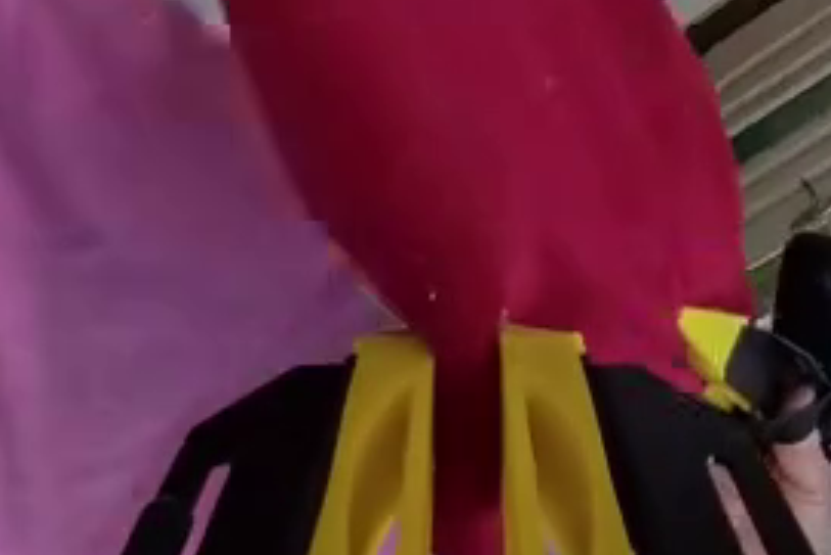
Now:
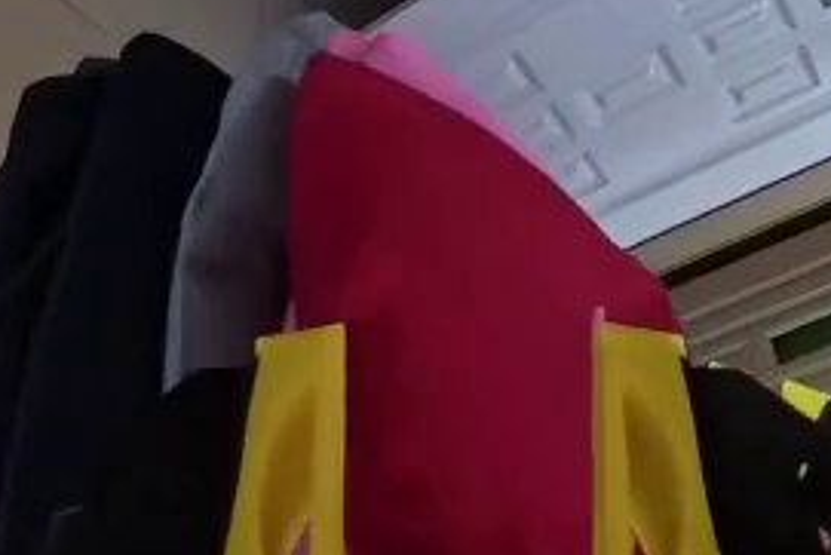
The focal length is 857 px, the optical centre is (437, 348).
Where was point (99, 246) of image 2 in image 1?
out of view
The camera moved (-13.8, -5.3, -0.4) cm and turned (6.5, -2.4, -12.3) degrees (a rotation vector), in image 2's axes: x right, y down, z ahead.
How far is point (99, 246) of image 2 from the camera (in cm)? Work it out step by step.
In image 1: out of view, so can't triangulate
Depth by eye ≈ 31.6 cm
